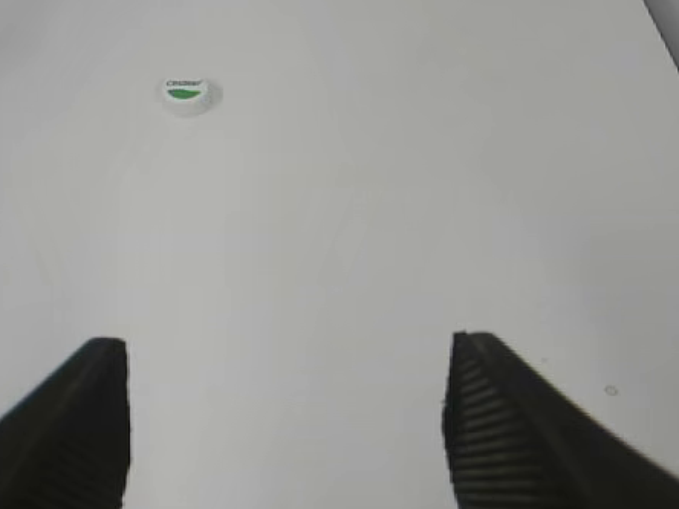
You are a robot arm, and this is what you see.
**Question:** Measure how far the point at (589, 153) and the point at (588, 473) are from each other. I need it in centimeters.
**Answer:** 41.8 cm

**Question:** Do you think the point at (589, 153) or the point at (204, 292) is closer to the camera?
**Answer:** The point at (204, 292)

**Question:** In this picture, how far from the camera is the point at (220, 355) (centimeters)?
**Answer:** 38.2 cm

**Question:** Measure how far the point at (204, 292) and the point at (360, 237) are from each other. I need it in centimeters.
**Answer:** 9.4 cm

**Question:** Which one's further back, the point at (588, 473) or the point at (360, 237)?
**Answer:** The point at (360, 237)

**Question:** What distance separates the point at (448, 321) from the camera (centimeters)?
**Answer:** 40.1 cm

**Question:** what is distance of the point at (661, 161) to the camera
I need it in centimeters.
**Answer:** 46.4 cm

